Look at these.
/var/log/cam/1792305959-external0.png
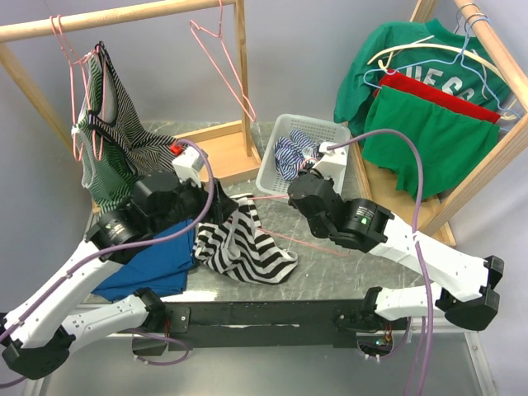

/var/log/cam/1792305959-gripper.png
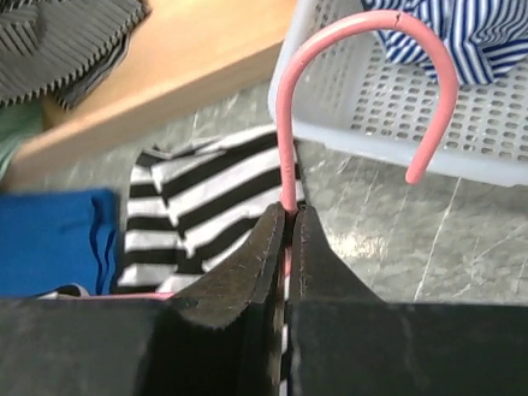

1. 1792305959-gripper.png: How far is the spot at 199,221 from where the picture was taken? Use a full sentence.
The camera is separated from the spot at 199,221 by 491 mm.
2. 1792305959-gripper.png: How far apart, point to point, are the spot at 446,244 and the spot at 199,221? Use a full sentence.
The vector from the spot at 446,244 to the spot at 199,221 has a length of 242 mm.
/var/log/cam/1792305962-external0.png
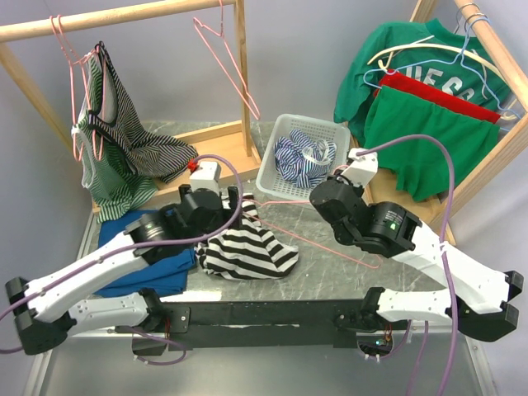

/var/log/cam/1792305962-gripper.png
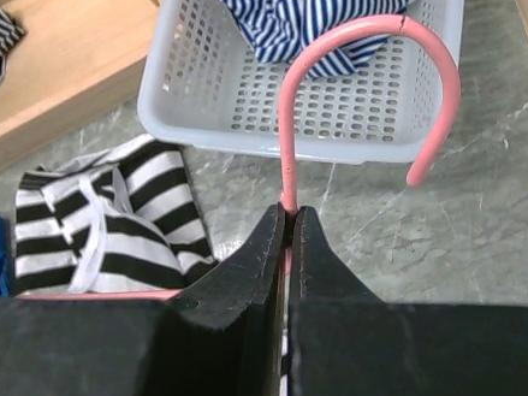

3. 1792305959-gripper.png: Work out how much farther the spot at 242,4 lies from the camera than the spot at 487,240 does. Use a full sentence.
The additional distance from the camera to the spot at 242,4, beyond the spot at 487,240, is 153 mm.
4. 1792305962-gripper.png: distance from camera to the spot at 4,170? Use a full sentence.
Measured from the camera, the spot at 4,170 is 579 mm away.
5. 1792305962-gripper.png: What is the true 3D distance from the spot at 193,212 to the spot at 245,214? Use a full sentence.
The 3D distance between the spot at 193,212 and the spot at 245,214 comes to 53 mm.
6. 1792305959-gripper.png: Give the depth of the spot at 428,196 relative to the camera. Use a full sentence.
Along the camera's viewing axis, the spot at 428,196 is 429 mm out.
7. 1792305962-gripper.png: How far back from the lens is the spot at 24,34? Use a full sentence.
The spot at 24,34 lies at roughly 612 mm from the camera.
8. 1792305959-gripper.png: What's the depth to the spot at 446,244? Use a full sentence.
The spot at 446,244 sits 414 mm from the camera.
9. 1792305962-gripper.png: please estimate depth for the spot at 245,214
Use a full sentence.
The depth of the spot at 245,214 is 482 mm.
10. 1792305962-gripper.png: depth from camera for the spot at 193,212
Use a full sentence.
Looking through the camera, the spot at 193,212 is about 486 mm away.
